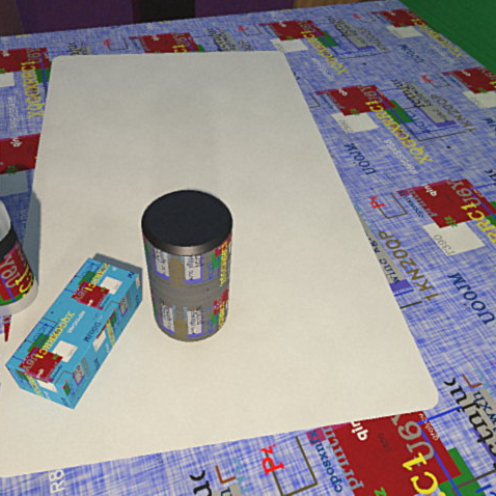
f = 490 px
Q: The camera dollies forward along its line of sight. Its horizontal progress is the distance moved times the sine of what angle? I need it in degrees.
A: around 42 deg
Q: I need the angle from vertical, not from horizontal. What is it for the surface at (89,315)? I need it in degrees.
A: around 90 deg
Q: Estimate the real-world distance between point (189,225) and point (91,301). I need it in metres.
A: around 0.115 metres
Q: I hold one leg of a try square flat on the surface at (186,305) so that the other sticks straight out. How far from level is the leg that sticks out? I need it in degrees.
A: around 0 deg
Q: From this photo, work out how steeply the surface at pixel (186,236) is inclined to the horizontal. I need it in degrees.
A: around 0 deg
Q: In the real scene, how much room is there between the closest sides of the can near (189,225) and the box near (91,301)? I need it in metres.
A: around 0.013 metres
